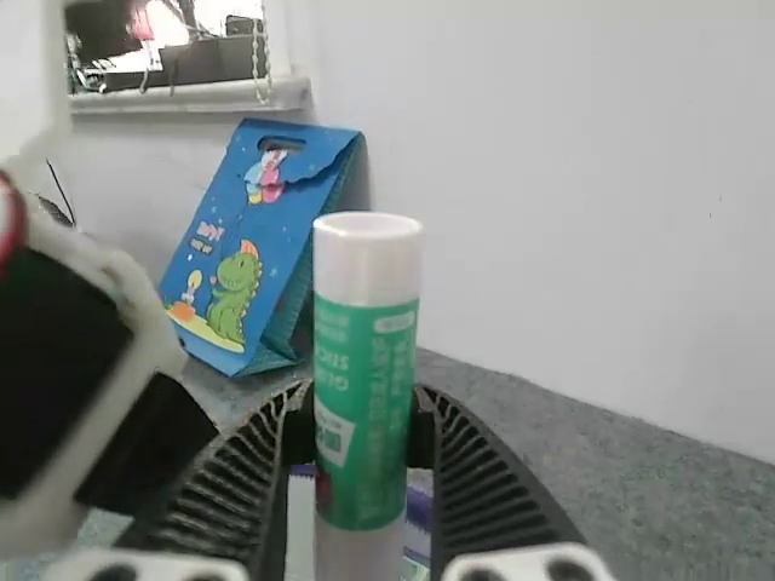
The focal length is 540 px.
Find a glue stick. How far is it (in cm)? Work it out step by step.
Position in the image: (366, 351)
Endpoints: (315, 396), (411, 396)
Size in pixels = 411 - 315 = 96 px
Physical size: about 2.0 cm
Distance from the camera = focal length * physical size / size in pixels = 540 * 2.0 / 96 = 11.2 cm
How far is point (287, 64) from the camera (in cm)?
57.9
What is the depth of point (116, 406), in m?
0.101
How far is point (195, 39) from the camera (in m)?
0.674
